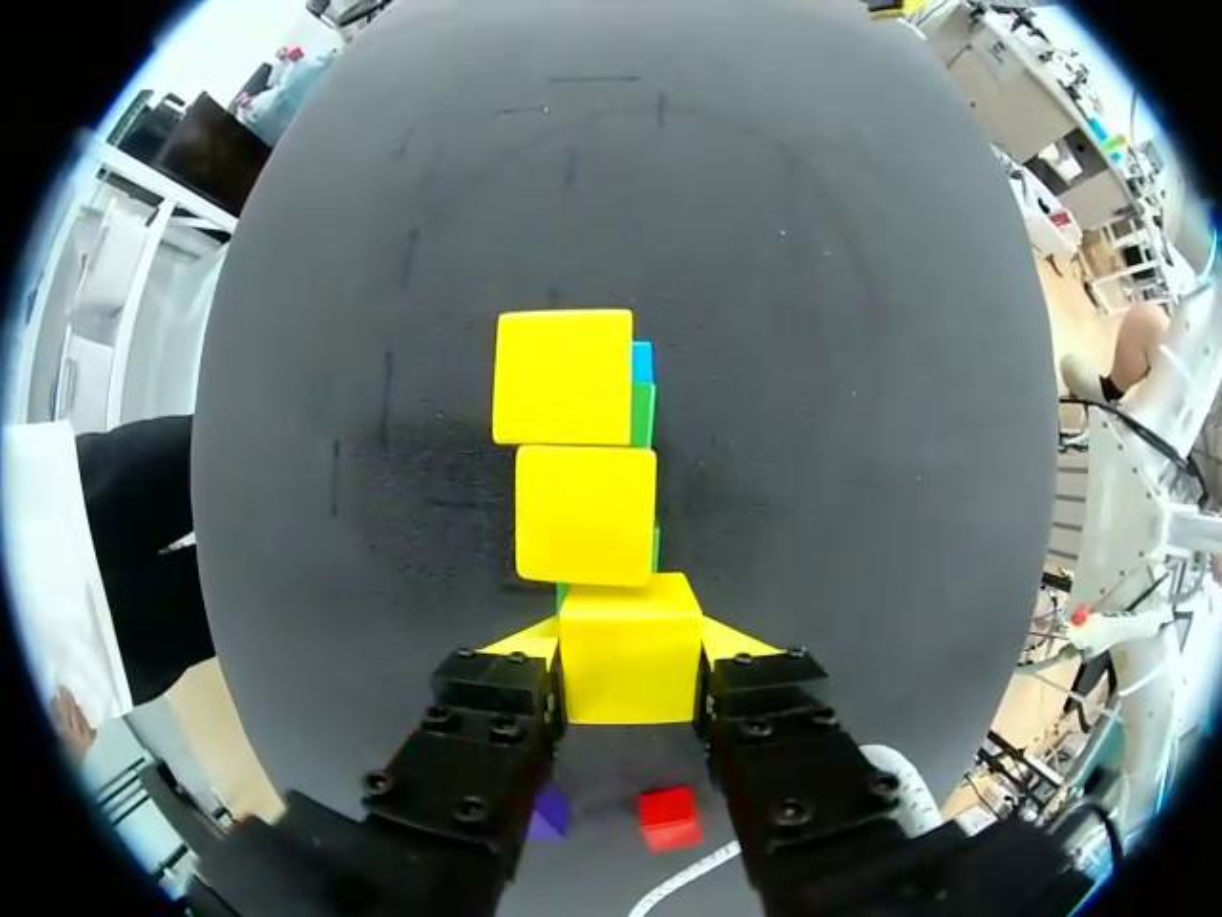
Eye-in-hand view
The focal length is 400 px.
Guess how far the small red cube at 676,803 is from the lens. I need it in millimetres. Maybe 168 mm.
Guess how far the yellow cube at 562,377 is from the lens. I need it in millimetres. Maybe 85 mm.
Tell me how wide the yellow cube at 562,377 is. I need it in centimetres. The yellow cube at 562,377: about 3.0 cm.
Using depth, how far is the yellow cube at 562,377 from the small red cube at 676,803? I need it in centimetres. Looks like 23.1 cm.
